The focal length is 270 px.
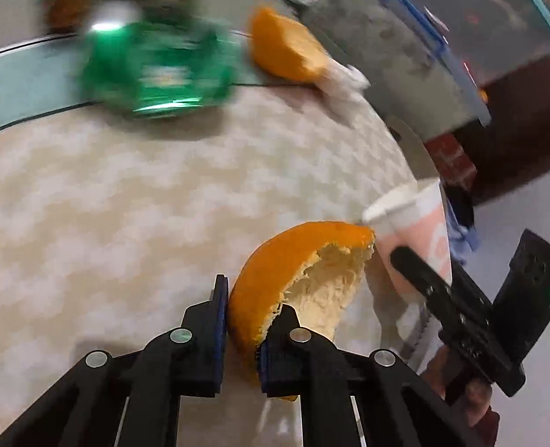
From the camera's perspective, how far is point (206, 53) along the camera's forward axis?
14.2 centimetres

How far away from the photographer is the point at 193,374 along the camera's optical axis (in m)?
0.062

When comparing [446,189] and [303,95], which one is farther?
[446,189]

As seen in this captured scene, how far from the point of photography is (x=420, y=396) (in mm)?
51

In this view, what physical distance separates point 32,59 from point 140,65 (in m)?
0.098

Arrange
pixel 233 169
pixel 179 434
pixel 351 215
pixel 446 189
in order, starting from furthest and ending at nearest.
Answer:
pixel 446 189 → pixel 351 215 → pixel 233 169 → pixel 179 434

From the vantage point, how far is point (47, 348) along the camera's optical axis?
0.256 feet

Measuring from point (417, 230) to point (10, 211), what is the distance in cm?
25.3

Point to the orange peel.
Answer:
(302, 271)

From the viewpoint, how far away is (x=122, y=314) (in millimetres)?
106

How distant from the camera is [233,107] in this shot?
19.5 cm

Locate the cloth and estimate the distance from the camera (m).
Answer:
(68, 231), 0.101 m

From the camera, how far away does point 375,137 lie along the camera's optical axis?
0.327 meters

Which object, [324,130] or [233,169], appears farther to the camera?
[324,130]

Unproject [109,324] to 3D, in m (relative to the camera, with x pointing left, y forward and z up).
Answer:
(0.073, 0.101, -0.046)

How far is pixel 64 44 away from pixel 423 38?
0.542 meters

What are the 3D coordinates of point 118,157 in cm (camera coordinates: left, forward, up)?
(8.5, 12.9, 3.6)

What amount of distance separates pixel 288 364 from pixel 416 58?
0.560 metres

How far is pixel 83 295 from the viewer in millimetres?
97
